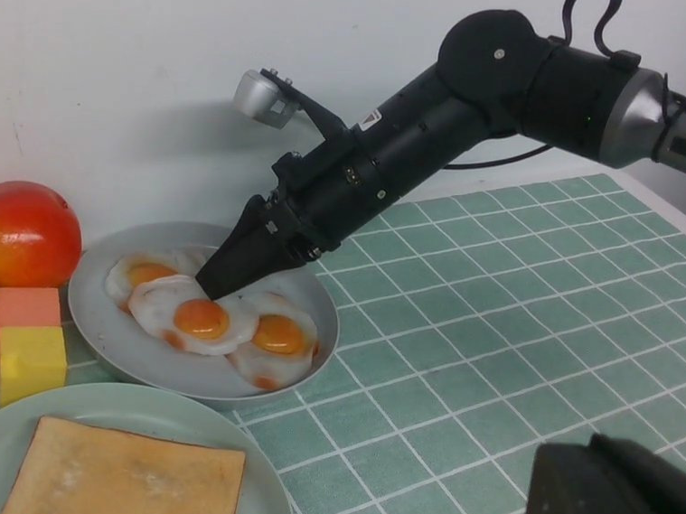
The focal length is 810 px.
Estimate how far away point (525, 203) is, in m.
0.870
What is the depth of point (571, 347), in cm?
67.7
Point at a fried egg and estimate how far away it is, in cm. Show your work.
Pixel: (202, 326)
Edge pixels: (132, 290), (247, 340)
Size in pixels = √((247 - 132)² + (340 - 290)²) = 125 px
True size ≈ 8.9 cm
Depth = focal length × true size / size in pixels = 810 × 8.9 / 125 = 57.7 cm
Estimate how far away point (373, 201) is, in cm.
50.2
